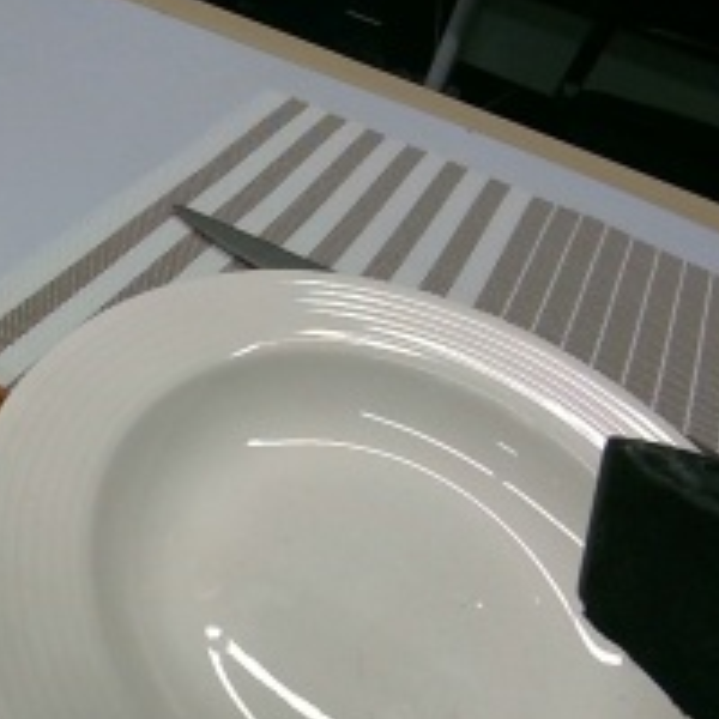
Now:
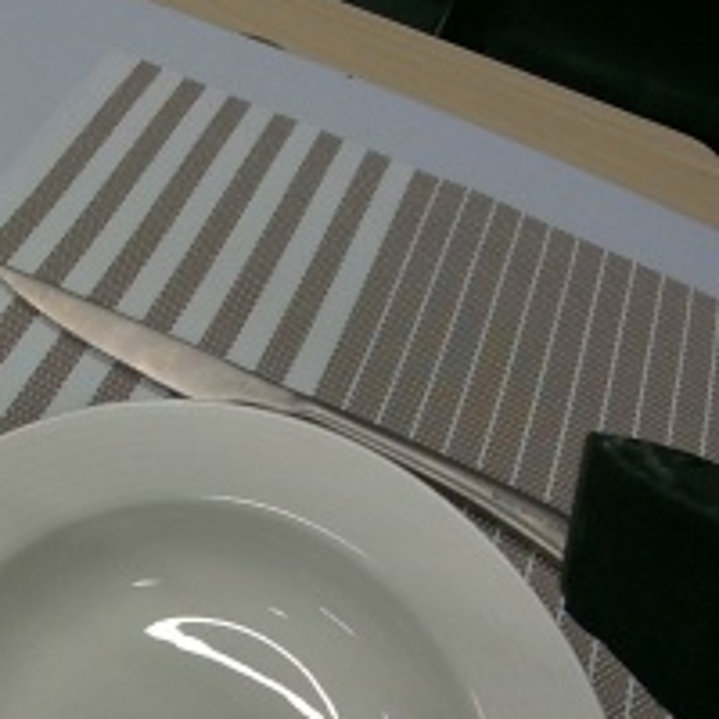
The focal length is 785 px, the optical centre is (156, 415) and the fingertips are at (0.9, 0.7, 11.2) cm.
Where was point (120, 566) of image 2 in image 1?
[284, 399]
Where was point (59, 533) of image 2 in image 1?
[224, 369]
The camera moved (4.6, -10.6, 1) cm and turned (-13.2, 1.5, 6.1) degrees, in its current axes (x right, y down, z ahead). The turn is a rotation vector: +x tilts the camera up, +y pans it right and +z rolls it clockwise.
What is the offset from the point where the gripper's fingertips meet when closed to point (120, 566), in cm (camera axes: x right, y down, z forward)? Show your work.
Match in image 1: (284, 399)
Lens distortion: small
Corrected for the turn = (284, 399) rotated by (13.2, -1.5, -6.1) degrees = (255, 202)
Shift in y = 202 − 566 = -364 px
Pixels from centre = 202 − 415 = -213 px
Depth = (focal length × move down − pixels from centre × move ahead) ÷ shift = (785 × (-10.6) − (-213) × 1) ÷ (-364) = (-8321 − (-213)) ÷ (-364) = -8108 ÷ (-364) = 22.3 cm
Right of the camera = (x − centre x) × depth ÷ focal length = (120 − 156) × 22.3 ÷ 785 = -1.0 cm
Down from the camera = (y − centre y) × depth ÷ focal length = (566 − 415) × 22.3 ÷ 785 = 4.3 cm
Offset = (right, down, depth) − fingertips = (-1.0, 4.3, 22.3) − (0.9, 0.7, 11.2) = (-1.9, 3.6, 11.1) cm
Between the fingers? no
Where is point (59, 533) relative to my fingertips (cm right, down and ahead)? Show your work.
Match in image 1: (224, 369)
Lens distortion: small
Corrected for the turn = (224, 369) rotated by (13.2, -1.5, -6.1) degrees = (190, 176)
Shift in y = 176 − 533 = -357 px
Pixels from centre = 176 − 415 = -239 px
Depth = (focal length × move down − pixels from centre × move ahead) ÷ shift = (785 × (-10.6) − (-239) × 1) ÷ (-357) = (-8321 − (-239)) ÷ (-357) = -8082 ÷ (-357) = 22.6 cm
Right of the camera = (x − centre x) × depth ÷ focal length = (59 − 156) × 22.6 ÷ 785 = -2.8 cm
Down from the camera = (y − centre y) × depth ÷ focal length = (533 − 415) × 22.6 ÷ 785 = 3.4 cm
Offset = (right, down, depth) − fingertips = (-2.8, 3.4, 22.6) − (0.9, 0.7, 11.2) = (-3.7, 2.7, 11.4) cm
Between the fingers? no
